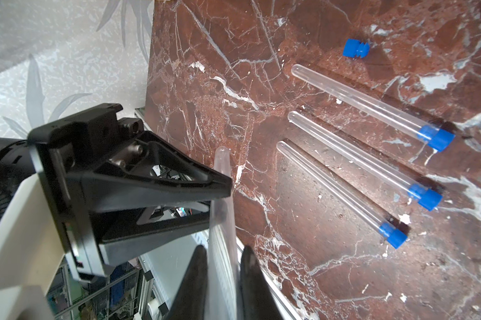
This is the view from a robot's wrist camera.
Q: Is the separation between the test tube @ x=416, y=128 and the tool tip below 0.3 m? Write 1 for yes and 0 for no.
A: 1
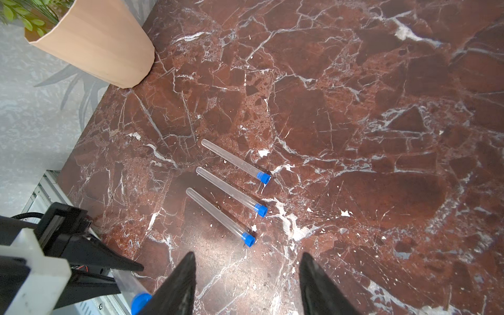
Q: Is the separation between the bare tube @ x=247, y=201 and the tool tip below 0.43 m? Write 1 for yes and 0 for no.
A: 1
